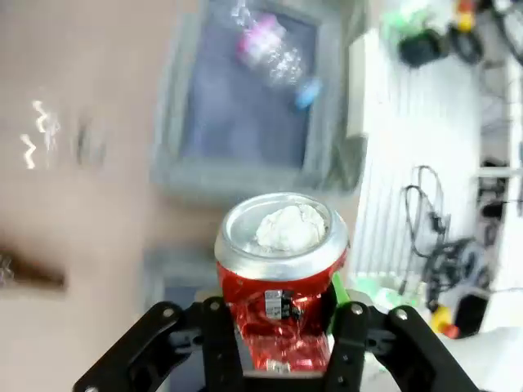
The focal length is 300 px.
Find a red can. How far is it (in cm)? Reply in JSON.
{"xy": [283, 269], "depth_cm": 10.7}
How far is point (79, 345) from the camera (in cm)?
32.5
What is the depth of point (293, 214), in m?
0.126
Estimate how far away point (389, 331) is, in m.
0.099
